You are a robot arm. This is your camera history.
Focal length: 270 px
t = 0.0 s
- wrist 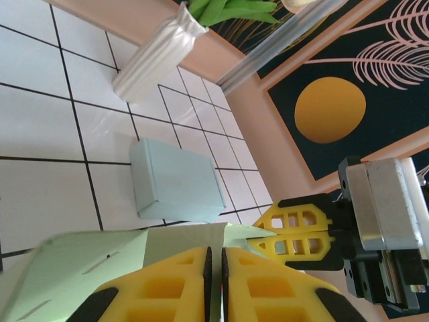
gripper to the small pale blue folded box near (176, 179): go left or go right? left
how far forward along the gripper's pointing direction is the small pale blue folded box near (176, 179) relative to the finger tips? roughly 27 centimeters
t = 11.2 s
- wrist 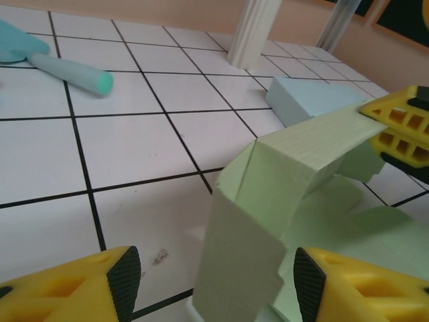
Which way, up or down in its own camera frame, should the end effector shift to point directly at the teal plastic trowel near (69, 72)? up
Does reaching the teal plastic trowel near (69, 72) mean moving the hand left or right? left
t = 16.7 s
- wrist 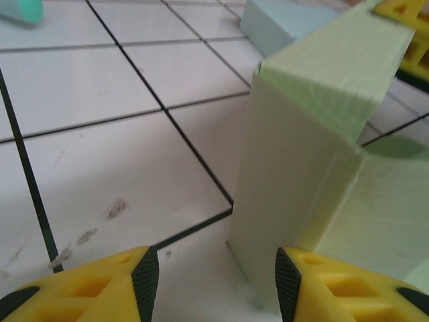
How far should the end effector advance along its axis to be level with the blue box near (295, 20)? roughly 29 centimeters
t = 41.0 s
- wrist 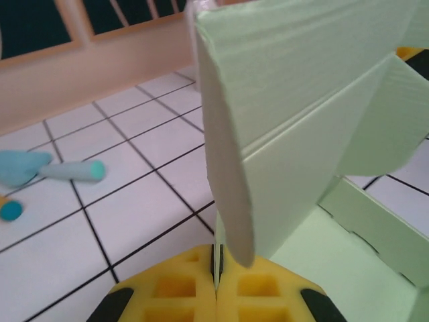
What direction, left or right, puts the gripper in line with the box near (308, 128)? right
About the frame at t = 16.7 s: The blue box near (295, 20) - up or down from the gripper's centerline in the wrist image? up
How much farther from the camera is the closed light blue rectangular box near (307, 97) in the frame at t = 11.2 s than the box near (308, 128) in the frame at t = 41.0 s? 27 centimeters
